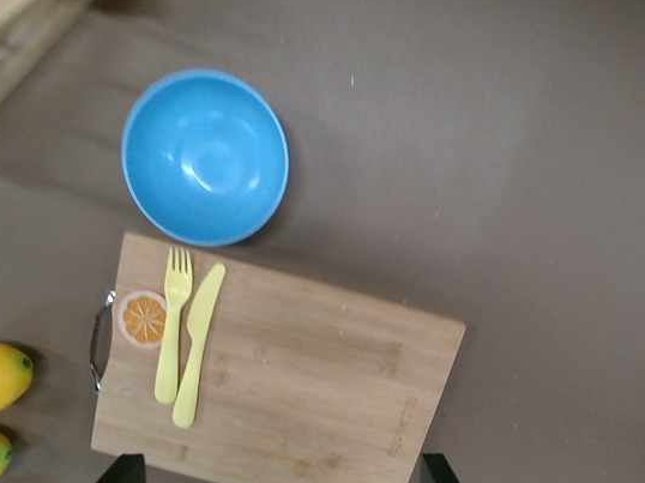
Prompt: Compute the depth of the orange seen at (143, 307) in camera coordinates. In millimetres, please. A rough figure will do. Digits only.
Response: 441

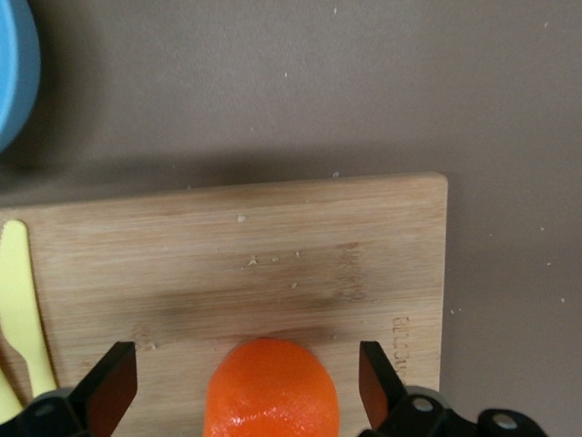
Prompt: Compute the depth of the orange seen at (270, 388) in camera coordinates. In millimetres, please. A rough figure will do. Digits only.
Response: 183

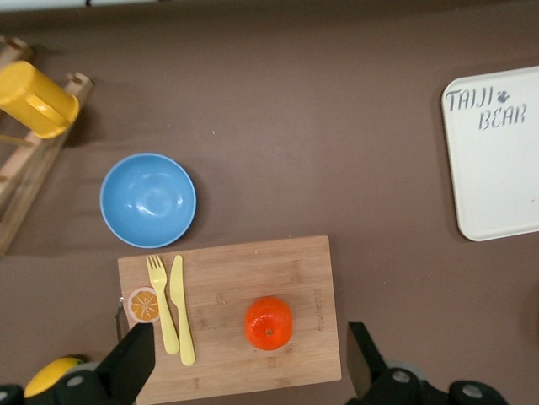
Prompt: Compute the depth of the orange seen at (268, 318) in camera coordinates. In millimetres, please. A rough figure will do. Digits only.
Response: 461

